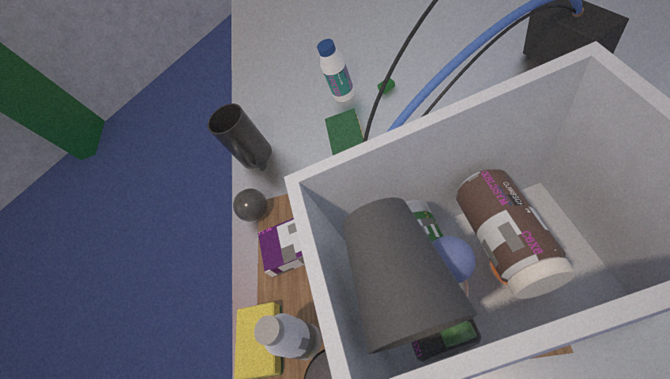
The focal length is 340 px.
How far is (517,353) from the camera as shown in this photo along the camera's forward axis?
203 millimetres

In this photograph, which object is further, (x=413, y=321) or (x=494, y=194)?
(x=494, y=194)

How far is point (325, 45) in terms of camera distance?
577mm

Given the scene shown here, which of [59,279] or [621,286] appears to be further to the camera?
[59,279]

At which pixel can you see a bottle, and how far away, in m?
(288, 336), 0.378 m

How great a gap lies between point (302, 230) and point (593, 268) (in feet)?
1.163

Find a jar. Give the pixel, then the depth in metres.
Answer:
[513, 234], 0.323 metres

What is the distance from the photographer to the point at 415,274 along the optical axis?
0.241m

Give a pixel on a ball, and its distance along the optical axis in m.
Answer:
(457,257), 0.287 m

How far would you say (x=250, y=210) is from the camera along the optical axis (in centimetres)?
54.3

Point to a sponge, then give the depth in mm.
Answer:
(344, 131), 592 mm

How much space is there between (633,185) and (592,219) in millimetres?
94

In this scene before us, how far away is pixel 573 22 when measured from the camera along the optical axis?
1.576ft

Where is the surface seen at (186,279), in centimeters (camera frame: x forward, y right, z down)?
(149.8, -65.8, 39.6)

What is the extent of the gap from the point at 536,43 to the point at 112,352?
1.797 meters

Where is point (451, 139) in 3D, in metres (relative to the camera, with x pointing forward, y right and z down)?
(0.329, 0.113, -0.049)

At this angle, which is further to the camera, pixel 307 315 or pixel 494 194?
pixel 307 315

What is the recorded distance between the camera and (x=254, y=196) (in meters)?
0.549

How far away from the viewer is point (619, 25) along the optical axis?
457 millimetres

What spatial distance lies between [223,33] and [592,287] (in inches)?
103.40

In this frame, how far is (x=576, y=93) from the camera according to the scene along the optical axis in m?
0.324
